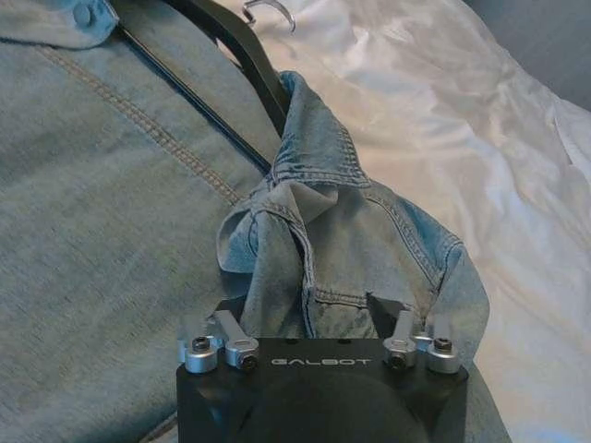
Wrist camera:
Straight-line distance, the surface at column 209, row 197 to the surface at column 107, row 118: 3.7 inches.
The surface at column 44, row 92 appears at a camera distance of 9.9 inches.
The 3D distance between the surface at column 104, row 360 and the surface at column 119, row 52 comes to 9.8 inches.
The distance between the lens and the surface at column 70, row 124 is 9.6 inches.
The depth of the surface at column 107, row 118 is 10.3 inches.
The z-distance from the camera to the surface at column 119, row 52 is 11.9 inches.
